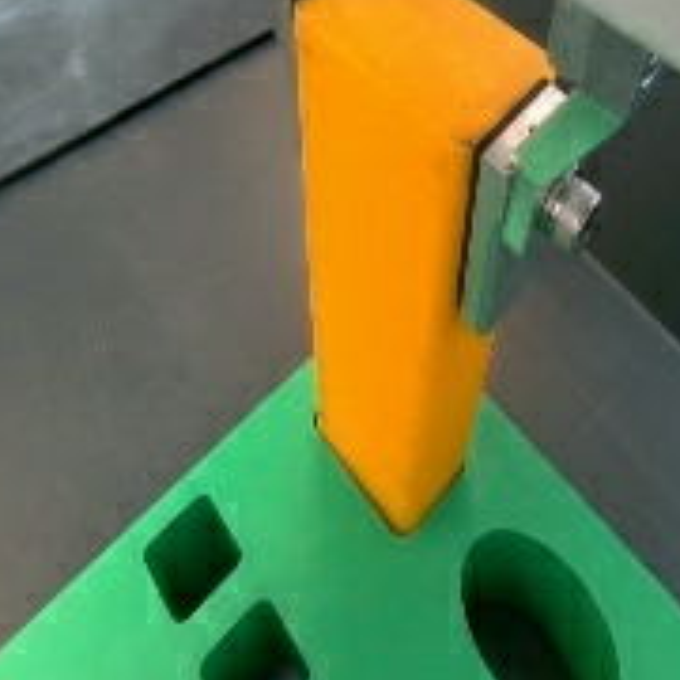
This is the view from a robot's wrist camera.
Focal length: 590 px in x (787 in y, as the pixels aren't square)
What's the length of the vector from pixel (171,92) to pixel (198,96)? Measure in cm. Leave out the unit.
2.0
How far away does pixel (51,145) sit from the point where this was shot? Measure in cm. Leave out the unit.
39.5
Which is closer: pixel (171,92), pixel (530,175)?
pixel (530,175)
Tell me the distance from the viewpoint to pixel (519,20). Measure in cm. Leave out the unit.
32.3
